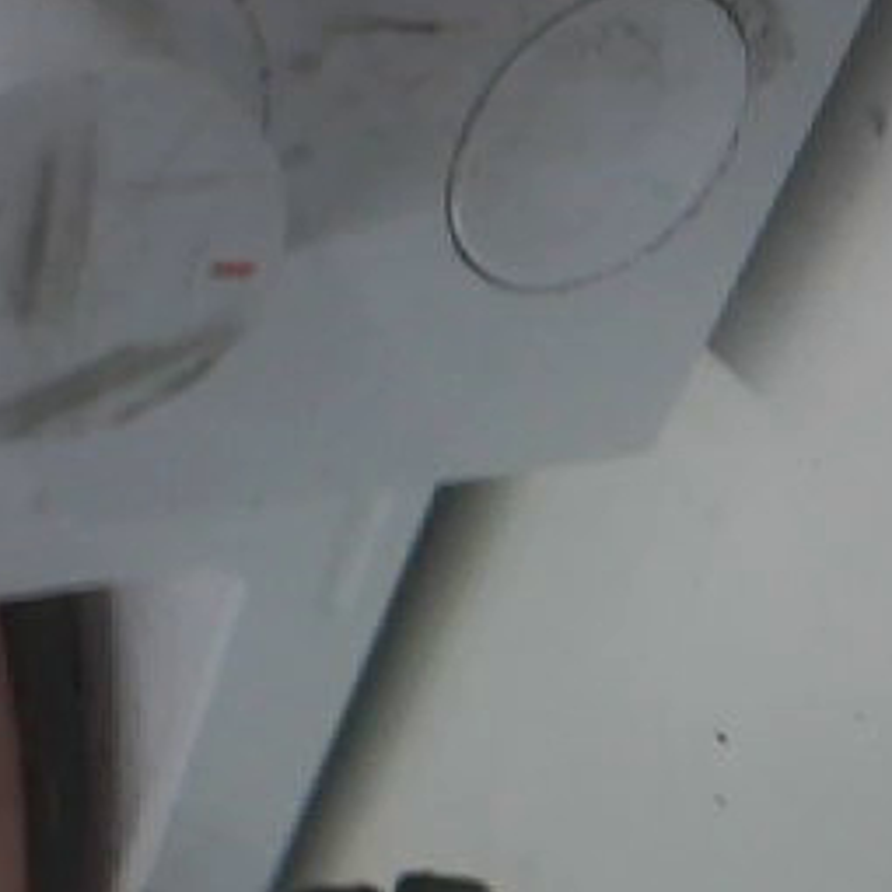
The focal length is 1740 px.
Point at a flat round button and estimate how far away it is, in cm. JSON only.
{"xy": [596, 131], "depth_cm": 17.6}
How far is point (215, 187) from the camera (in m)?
0.14
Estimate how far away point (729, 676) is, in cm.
24.0
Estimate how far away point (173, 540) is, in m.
0.19
